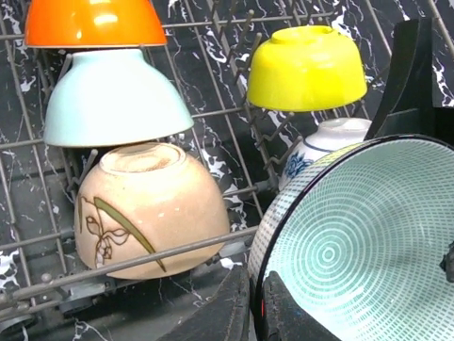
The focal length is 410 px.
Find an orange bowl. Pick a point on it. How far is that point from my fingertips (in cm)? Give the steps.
Where the fingertips would meet: pixel (255, 278), depth ≈ 14.9 cm
Orange bowl: pixel (68, 24), depth ≈ 30.3 cm
Ahead = object depth - fingertip depth = 30.3 - 14.9 = 15.4 cm
Right of the fingertips ≈ -14.3 cm
Down from the fingertips ≈ -17.3 cm
Total distance = sqrt(ahead^2 + right^2 + down^2) = sqrt(15.4^2 + (-14.3)^2 + (-17.3)^2) = 27.2 cm
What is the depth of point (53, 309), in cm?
35.7
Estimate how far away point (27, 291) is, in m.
0.216
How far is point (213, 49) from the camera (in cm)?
48.4
